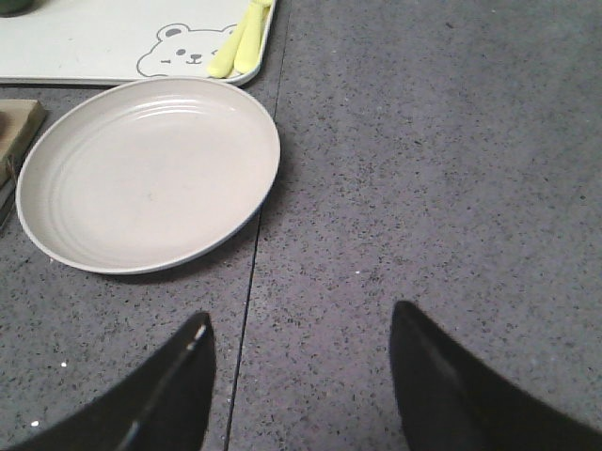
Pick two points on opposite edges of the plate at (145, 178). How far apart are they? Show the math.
Physical span ≈ 19.3 cm
Edges: (19, 218), (277, 132)
Apparent span = √((277 - 19)² + (218 - 132)²) = 272 px
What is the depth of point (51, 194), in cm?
35.9
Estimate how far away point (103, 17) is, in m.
0.534
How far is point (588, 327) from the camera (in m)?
0.269
